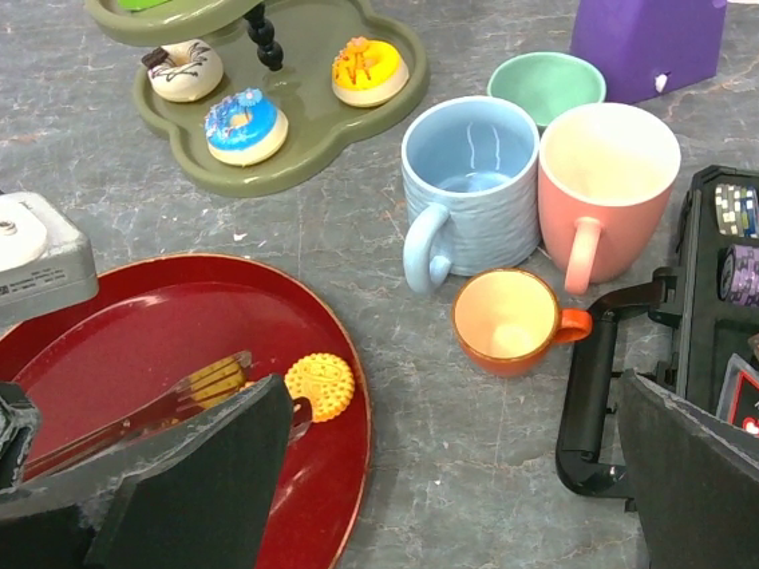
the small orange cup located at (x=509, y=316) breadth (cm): 6.5
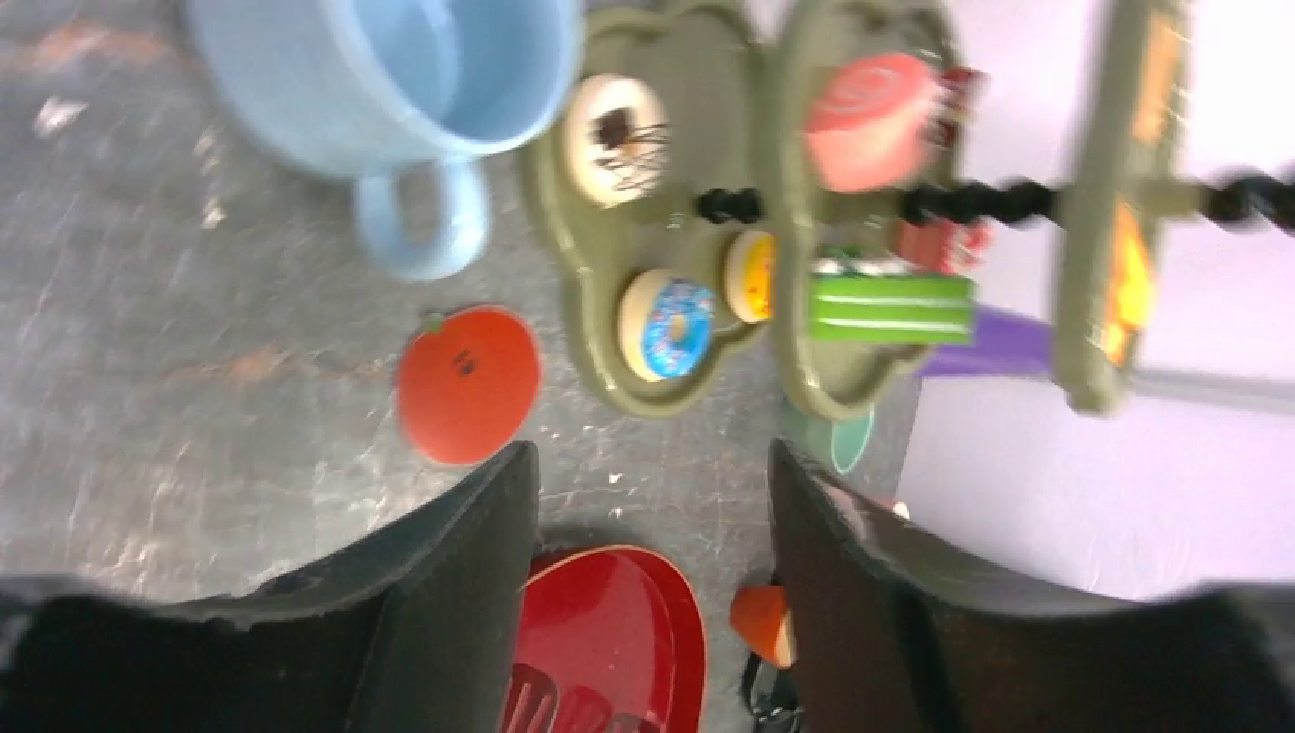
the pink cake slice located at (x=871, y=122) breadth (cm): 5.1
